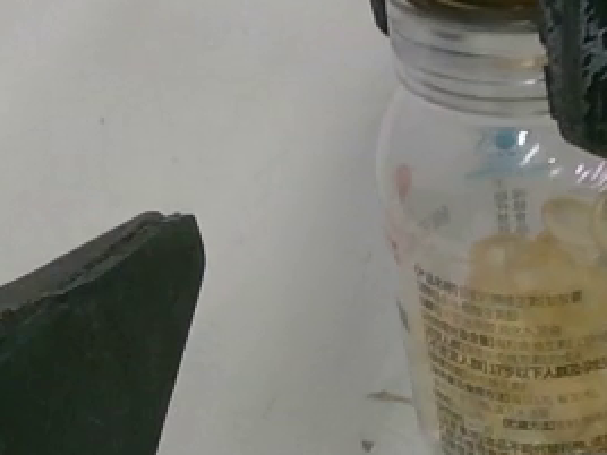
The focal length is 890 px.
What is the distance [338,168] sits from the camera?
1.113ft

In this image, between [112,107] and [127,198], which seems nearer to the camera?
[127,198]

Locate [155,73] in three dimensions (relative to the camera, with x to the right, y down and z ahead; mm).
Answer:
(-62, -66, 388)

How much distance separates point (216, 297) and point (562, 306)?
21.4cm

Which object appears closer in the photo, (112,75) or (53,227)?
(53,227)

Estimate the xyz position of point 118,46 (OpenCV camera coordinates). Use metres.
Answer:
(-0.080, -0.080, 0.401)

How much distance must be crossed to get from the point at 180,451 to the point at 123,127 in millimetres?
138

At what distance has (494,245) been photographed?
0.124 meters

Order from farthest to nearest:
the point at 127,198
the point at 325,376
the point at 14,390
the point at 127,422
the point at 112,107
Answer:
1. the point at 112,107
2. the point at 127,198
3. the point at 325,376
4. the point at 127,422
5. the point at 14,390

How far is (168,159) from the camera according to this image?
1.197 feet

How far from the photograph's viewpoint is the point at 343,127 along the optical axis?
1.137 ft

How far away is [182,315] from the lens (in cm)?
15.0

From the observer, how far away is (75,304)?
0.364 ft

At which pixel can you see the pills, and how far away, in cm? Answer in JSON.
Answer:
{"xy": [551, 252], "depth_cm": 12.3}

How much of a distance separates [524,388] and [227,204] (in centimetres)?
22.0

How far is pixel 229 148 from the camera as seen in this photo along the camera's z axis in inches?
14.10

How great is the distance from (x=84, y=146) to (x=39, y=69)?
0.054 meters

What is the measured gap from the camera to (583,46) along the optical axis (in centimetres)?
9.9
